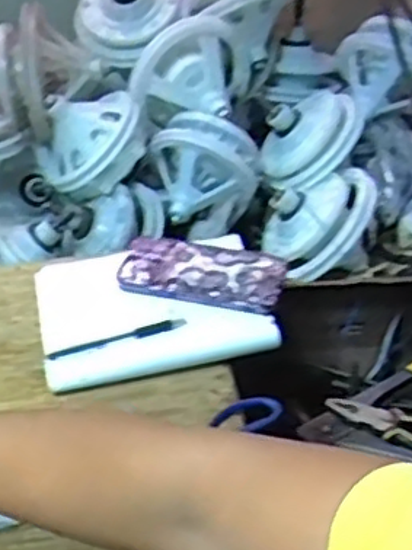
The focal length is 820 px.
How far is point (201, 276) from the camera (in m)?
0.83
